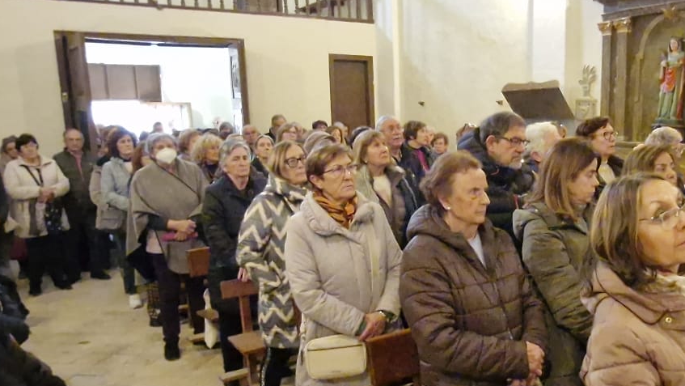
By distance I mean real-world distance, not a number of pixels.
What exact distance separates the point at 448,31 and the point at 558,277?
8972 millimetres

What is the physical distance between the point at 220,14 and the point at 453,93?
3.87 metres

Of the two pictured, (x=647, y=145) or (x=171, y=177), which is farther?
(x=171, y=177)

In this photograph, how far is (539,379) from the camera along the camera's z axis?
2.20 meters

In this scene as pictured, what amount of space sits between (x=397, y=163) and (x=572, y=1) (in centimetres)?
435

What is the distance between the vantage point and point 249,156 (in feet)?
15.0

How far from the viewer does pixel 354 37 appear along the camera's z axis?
11.8 metres

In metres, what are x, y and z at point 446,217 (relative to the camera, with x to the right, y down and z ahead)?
(0.39, 0.09, 2.28)

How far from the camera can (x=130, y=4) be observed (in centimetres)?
1015

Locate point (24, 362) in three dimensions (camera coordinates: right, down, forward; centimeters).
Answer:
(-82, 46, 190)

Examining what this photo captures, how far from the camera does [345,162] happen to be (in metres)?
2.91

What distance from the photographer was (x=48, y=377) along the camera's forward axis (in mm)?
1940

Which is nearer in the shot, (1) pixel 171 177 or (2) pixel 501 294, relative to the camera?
(2) pixel 501 294

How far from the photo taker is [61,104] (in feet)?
32.7

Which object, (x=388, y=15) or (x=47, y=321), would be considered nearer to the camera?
(x=47, y=321)

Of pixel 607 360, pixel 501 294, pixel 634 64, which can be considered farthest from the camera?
pixel 634 64

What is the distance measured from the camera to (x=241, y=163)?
176 inches

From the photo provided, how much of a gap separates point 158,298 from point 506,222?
148 inches

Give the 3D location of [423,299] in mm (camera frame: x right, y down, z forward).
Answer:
(292, 366, 2184)

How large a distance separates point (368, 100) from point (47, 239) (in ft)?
20.2

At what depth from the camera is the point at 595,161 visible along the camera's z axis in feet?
7.97

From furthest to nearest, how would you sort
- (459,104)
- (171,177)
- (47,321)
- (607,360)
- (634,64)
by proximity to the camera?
(459,104) > (634,64) > (47,321) > (171,177) > (607,360)

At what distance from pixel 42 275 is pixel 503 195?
19.5 feet
